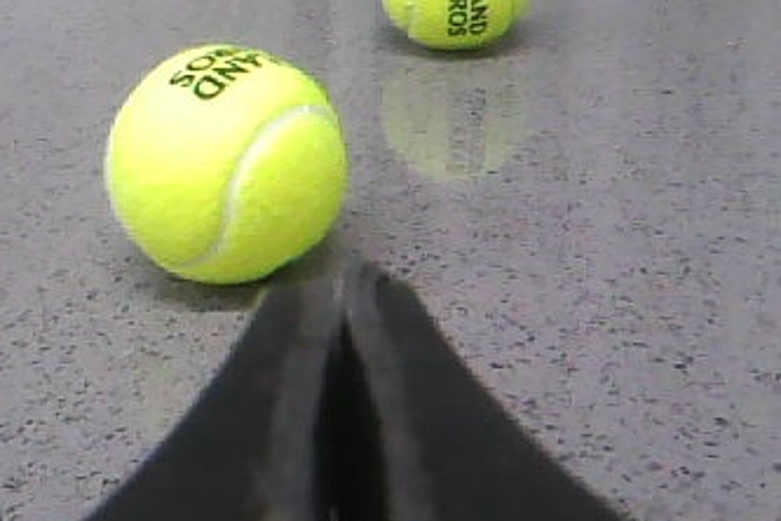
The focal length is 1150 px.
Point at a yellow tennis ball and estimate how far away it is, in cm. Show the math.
Location: (226, 163)
Opposite edges: (104, 165), (348, 165)
Span in the image = 348 - 104 = 244 px
Actual span: about 6.8 cm
Depth = focal length * actual span / span in the image = 1150 * 6.8 / 244 = 32.0 cm
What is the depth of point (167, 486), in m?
0.077
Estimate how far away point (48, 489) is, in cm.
25.7
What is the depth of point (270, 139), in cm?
30.7
